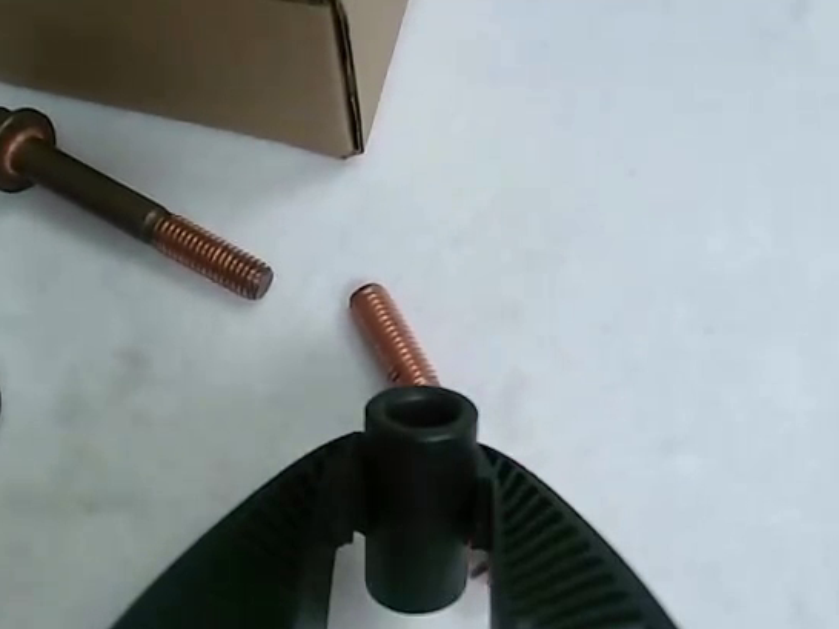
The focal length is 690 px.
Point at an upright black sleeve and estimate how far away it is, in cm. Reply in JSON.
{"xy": [420, 437], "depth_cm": 11.5}
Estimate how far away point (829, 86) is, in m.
0.18
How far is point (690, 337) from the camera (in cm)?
16.4
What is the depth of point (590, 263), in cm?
16.8
